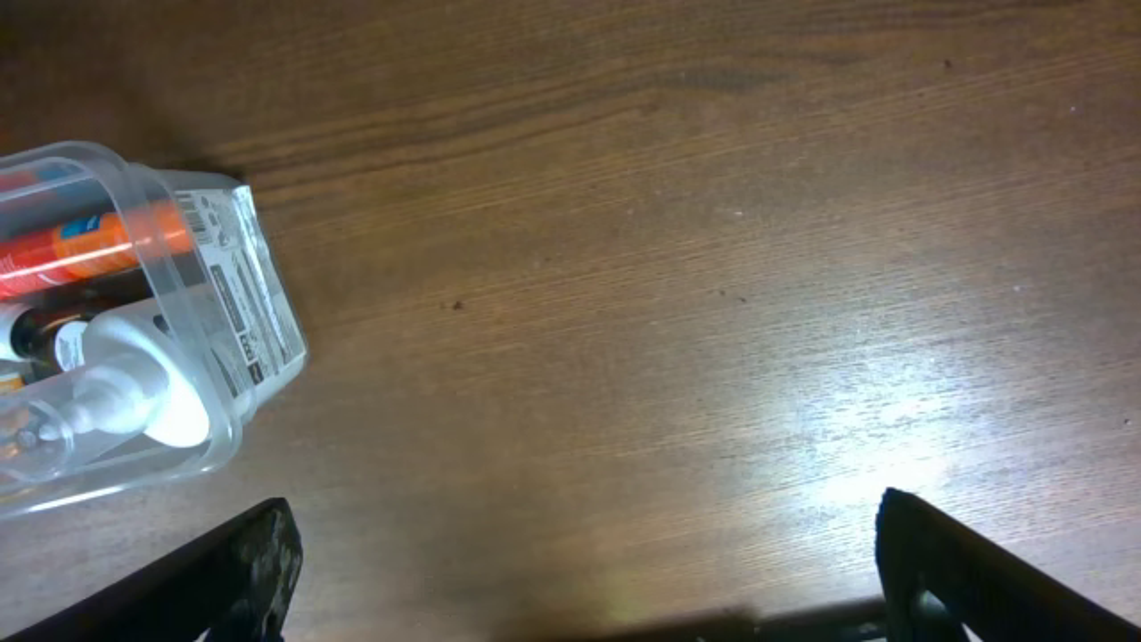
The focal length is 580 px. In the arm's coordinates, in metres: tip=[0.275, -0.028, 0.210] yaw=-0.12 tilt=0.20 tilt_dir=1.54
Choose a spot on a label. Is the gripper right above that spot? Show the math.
Label: pixel (216, 207)
Where the gripper would land: (575, 288)
Offset right in the picture ≈ -0.164 m
Offset up in the picture ≈ 0.045 m
Picture right, in the arm's axes = (cos(yaw), sin(yaw)) = (cos(-0.12), sin(-0.12)) = (0.993, -0.120)
Picture up, in the arm's axes = (-sin(yaw), cos(yaw)) = (0.120, 0.993)
Move = offset right × picture right + offset up × picture up = -0.164 × (0.993, -0.120) + 0.045 × (0.120, 0.993) = (-0.157, 0.064) m
Goal = tip + move = (0.275, -0.028) + (-0.157, 0.064) = (0.118, 0.036) m
Distance to move = √((-0.157)² + 0.064²) = 0.170 m
Lined up (within 0.02 m)? 0.170 ≥ 0.02, so no
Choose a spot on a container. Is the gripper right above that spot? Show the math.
Container: pixel (200, 348)
Where the gripper would land: (575, 288)
Offset right in the picture ≈ -0.142 m
Offset up in the picture ≈ -0.006 m
Picture right, in the arm's axes = (cos(yaw), sin(yaw)) = (cos(-0.12), sin(-0.12)) = (0.993, -0.120)
Picture up, in the arm's axes = (-sin(yaw), cos(yaw)) = (0.120, 0.993)
Move = offset right × picture right + offset up × picture up = -0.142 × (0.993, -0.120) + (-0.006) × (0.120, 0.993) = (-0.142, 0.011) m
Goal = tip + move = (0.275, -0.028) + (-0.142, 0.011) = (0.133, -0.017) m
Distance to move = √((-0.142)² + 0.011²) = 0.142 m
Lined up (within 0.02 m)? 0.142 ≥ 0.02, so no
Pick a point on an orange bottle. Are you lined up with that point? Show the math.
Orange bottle: pixel (81, 250)
Where the gripper would land: (575, 288)
Offset right in the picture ≈ -0.220 m
Offset up in the picture ≈ 0.026 m
Picture right, in the arm's axes = (cos(yaw), sin(yaw)) = (cos(-0.12), sin(-0.12)) = (0.993, -0.120)
Picture up, in the arm's axes = (-sin(yaw), cos(yaw)) = (0.120, 0.993)
Move = offset right × picture right + offset up × picture up = -0.220 × (0.993, -0.120) + 0.026 × (0.120, 0.993) = (-0.215, 0.052) m
Goal = tip + move = (0.275, -0.028) + (-0.215, 0.052) = (0.060, 0.024) m
Distance to move = √((-0.215)² + 0.052²) = 0.221 m
Lined up (within 0.02 m)? 0.221 ≥ 0.02, so no
